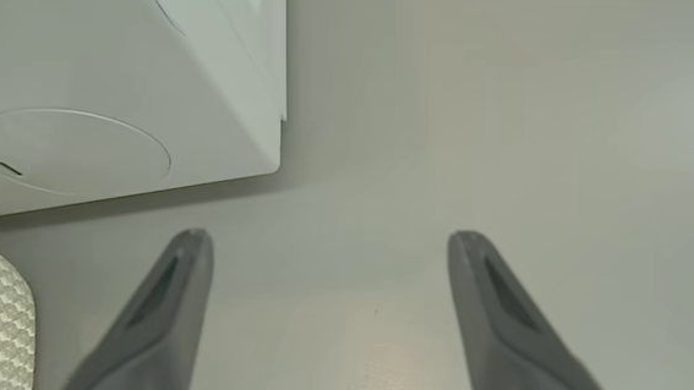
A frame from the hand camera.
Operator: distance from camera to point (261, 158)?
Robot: 39.0 cm
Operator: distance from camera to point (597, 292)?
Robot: 35.7 cm
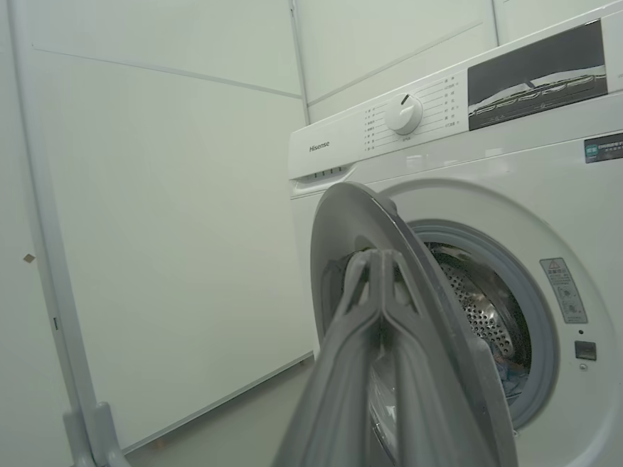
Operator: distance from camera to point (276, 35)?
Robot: 144.4 cm
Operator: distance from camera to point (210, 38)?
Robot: 128.6 cm
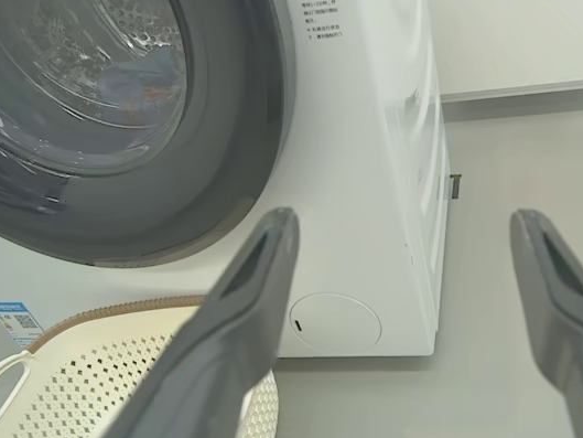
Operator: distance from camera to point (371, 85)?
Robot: 46.2 cm
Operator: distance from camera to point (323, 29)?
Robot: 44.5 cm
